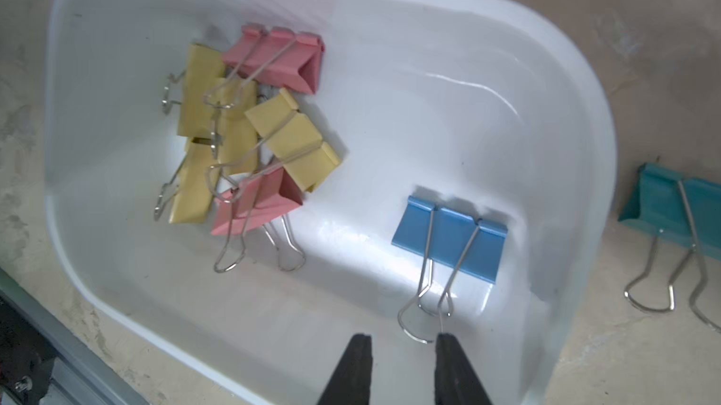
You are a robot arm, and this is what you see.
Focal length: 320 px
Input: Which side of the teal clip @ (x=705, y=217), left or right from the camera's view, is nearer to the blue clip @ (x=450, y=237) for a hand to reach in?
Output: Left
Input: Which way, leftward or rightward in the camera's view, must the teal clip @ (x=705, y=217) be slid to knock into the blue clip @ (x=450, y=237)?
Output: Leftward
